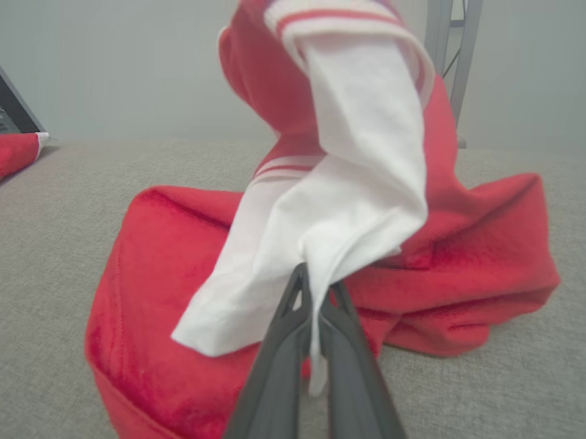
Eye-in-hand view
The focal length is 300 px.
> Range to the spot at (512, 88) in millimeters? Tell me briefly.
About 447 millimetres from the camera.
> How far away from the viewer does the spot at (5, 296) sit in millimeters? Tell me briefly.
189 millimetres, roughly.
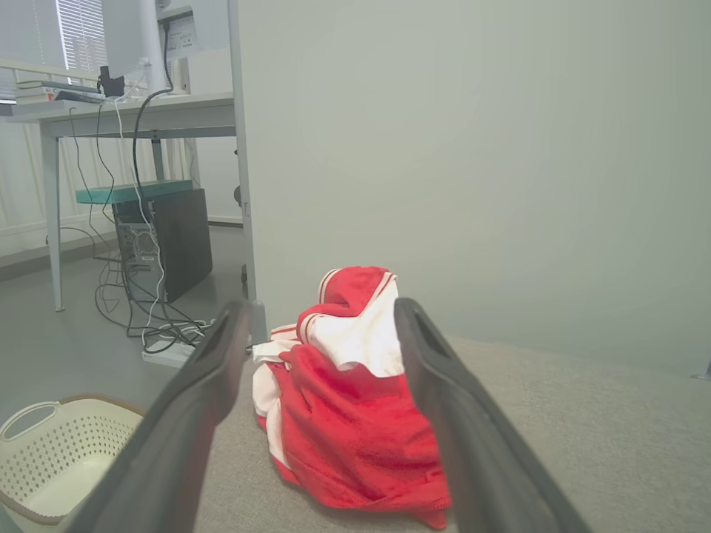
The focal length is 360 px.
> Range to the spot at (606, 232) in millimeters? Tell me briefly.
About 651 millimetres from the camera.
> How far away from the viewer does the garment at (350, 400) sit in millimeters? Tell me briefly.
269 millimetres, roughly.
